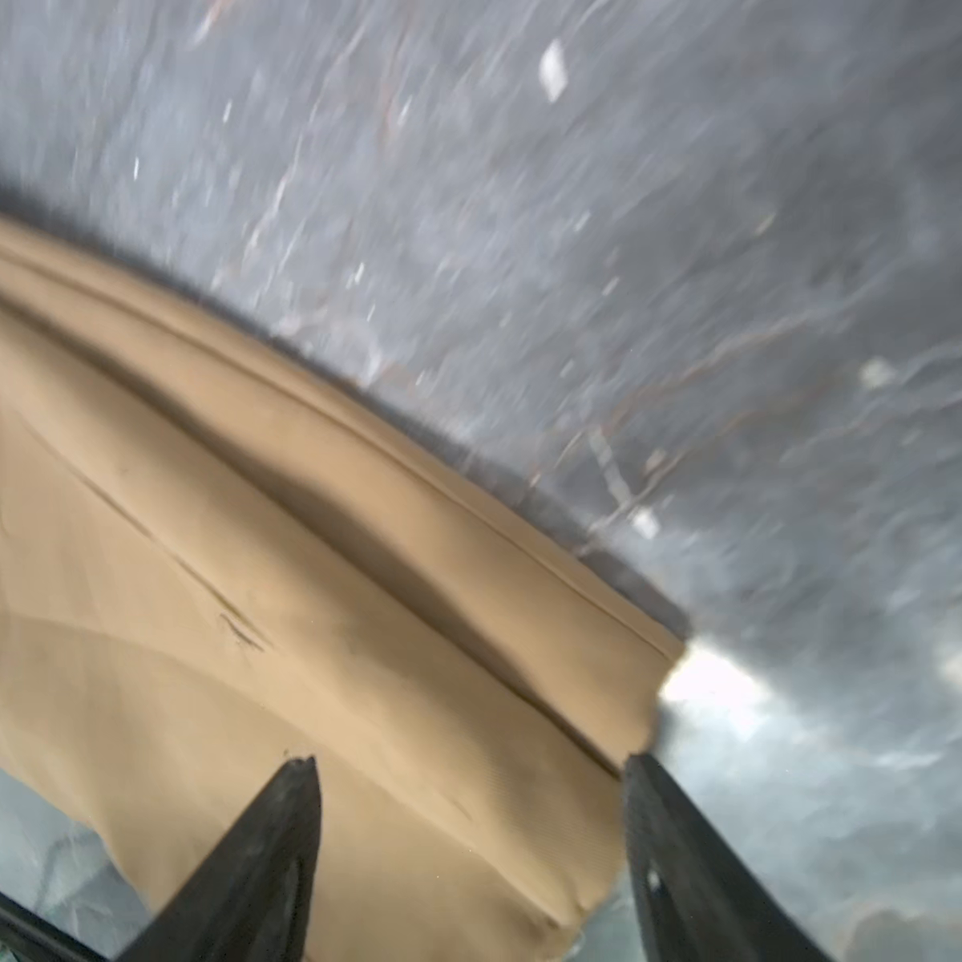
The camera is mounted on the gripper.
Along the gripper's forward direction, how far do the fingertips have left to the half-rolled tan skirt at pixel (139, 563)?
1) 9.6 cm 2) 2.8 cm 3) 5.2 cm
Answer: 1) 9.6 cm
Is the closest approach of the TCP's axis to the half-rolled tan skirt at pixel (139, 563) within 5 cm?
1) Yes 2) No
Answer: 2) No
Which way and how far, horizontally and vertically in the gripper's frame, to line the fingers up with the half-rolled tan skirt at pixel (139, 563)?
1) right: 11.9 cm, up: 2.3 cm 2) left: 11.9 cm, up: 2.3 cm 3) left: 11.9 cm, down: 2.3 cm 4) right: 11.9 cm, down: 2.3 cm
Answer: 3) left: 11.9 cm, down: 2.3 cm
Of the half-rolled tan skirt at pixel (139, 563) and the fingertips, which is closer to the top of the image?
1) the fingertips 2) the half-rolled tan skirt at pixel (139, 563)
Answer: 2) the half-rolled tan skirt at pixel (139, 563)
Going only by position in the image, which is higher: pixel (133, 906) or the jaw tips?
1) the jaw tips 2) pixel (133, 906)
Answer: 1) the jaw tips
